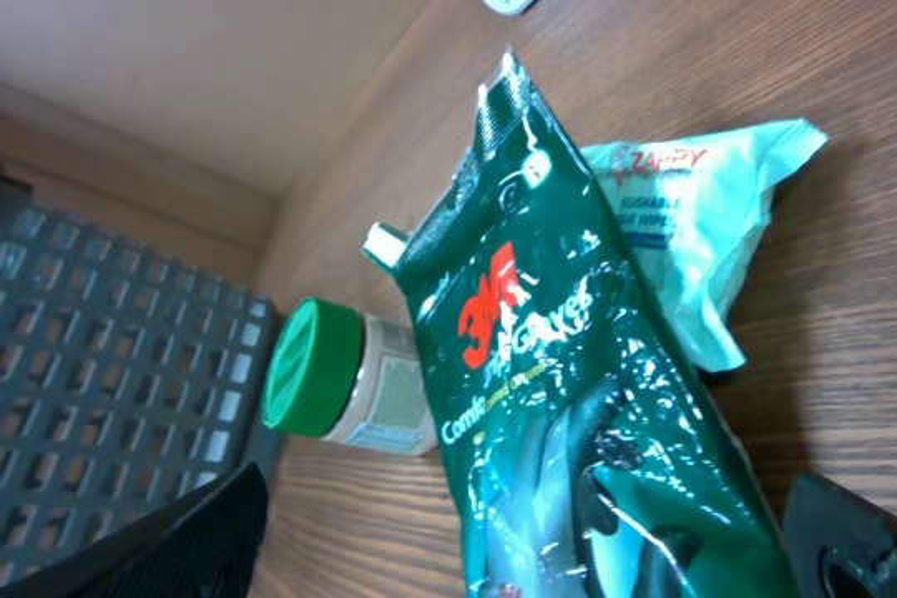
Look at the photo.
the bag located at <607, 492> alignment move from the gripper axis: right 2.4 centimetres and down 4.7 centimetres
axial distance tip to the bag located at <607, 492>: 4.9 centimetres
